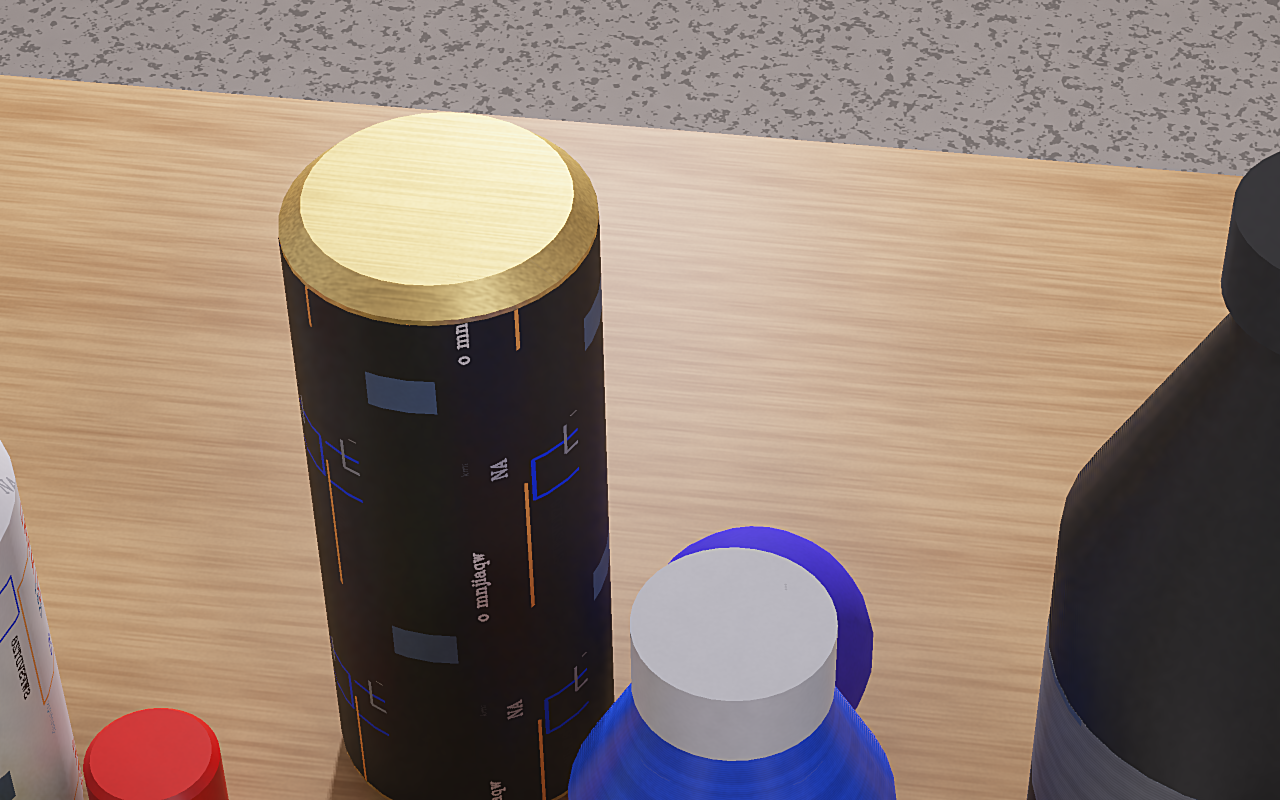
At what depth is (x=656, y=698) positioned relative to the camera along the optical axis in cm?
41.9

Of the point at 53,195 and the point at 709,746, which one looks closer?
the point at 709,746

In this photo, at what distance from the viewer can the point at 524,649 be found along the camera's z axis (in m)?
0.52

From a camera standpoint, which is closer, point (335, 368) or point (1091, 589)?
point (1091, 589)

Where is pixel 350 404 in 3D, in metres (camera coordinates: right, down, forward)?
(-0.048, 0.001, 0.483)

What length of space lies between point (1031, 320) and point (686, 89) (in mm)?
1287

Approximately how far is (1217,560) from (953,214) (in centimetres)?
30.6

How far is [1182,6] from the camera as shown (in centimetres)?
199.0

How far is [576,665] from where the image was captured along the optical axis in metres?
0.54

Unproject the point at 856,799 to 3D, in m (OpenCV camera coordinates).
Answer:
(0.032, 0.059, 0.435)

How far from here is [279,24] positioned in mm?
1990

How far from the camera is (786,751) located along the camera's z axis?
42.4 cm

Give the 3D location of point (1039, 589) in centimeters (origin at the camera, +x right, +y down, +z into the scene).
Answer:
(8.2, 3.9, 59.8)

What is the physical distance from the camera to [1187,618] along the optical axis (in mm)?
391

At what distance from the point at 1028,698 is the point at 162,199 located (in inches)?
9.73

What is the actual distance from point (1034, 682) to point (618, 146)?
192 millimetres

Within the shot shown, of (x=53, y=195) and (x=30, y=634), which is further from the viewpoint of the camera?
(x=53, y=195)

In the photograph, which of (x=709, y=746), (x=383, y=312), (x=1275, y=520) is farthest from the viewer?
(x=383, y=312)

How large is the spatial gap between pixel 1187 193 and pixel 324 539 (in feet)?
0.86

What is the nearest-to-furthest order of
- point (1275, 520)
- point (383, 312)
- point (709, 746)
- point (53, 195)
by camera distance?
point (1275, 520), point (709, 746), point (383, 312), point (53, 195)

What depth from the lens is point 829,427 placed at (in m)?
0.63

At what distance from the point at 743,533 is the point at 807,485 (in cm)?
7.2

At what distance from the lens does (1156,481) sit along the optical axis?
0.39 m
